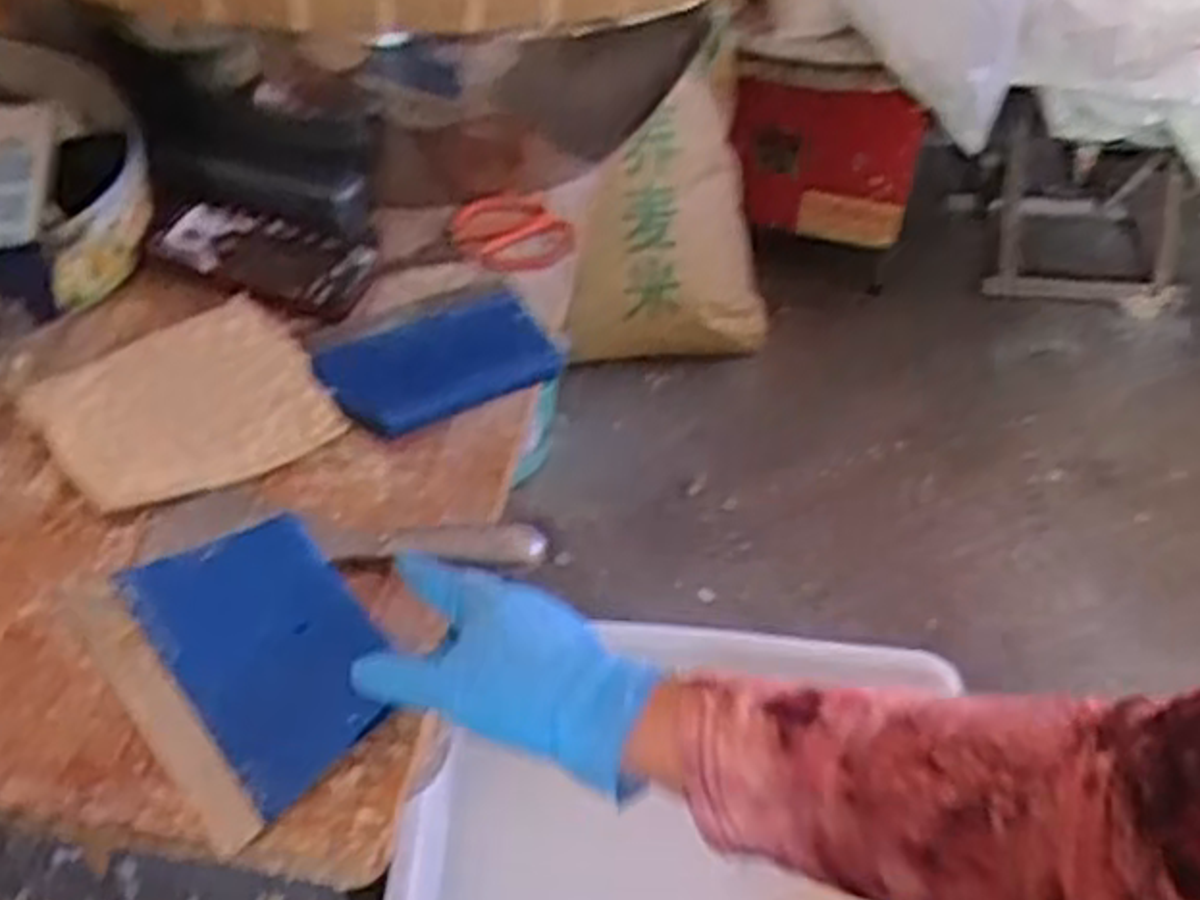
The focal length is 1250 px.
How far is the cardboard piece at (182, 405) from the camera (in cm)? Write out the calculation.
Endpoints: (55, 463), (307, 354)
Physical size ≈ 17.2 cm
Size in the image = √((307 − 55)² + (463 − 354)²) = 275 px
Distance from the camera = focal length × physical size / size in the image = 1250 × 17.2 / 275 = 78.2 cm
